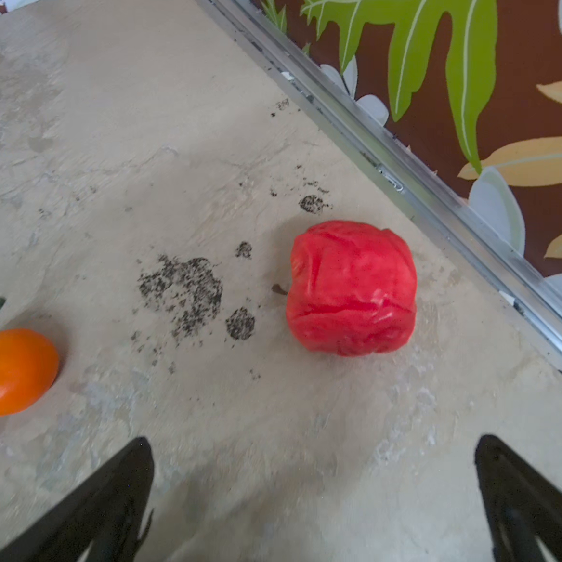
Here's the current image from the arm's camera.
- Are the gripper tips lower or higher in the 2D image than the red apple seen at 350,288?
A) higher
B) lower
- B
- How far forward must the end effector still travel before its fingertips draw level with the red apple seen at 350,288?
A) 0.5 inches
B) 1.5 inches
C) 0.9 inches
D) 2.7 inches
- D
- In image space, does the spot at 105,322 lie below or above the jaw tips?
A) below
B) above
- B
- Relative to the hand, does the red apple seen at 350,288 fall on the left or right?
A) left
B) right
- B
